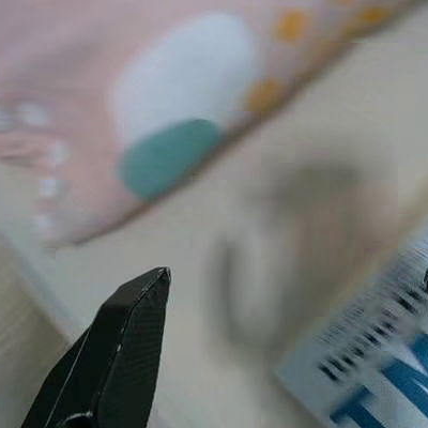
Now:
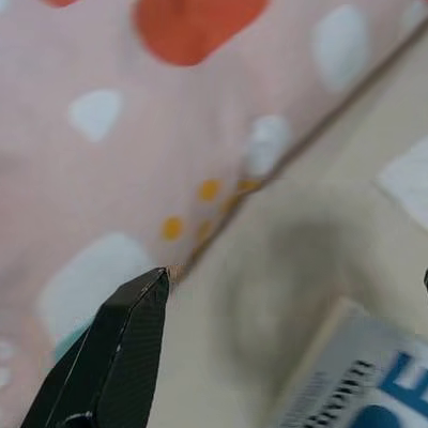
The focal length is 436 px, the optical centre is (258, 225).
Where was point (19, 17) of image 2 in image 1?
out of view
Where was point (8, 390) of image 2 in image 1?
[58, 201]
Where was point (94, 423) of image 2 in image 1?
on the gripper
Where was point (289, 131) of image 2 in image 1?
out of view
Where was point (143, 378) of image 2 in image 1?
on the gripper
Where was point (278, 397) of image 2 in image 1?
[365, 264]
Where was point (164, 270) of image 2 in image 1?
on the gripper
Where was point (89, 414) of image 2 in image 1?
on the gripper
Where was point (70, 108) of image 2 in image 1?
out of view
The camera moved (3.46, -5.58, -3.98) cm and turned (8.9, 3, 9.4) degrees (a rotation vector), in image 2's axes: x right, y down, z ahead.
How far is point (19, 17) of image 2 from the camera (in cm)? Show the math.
Match in image 1: out of view, so can't triangulate
Estimated depth ≈ 22.0 cm
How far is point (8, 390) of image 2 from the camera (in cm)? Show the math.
Match in image 1: (58, 201)
Lens distortion: small
Without the rotation = (58, 201) rotated by (-8.9, -3, -9.4) degrees = (32, 305)
Shift in y = 305 - 390 = -85 px
Pixels from centre = 305 - 225 = 80 px
Depth = (focal length * move down - pixels from centre * move ahead) / shift = (436 * (-5.58) - 80 * (-3.98)) / (-85) = (-2432.88 - (-318.4)) / (-85) = -2114.48 / (-85) = 24.9 cm
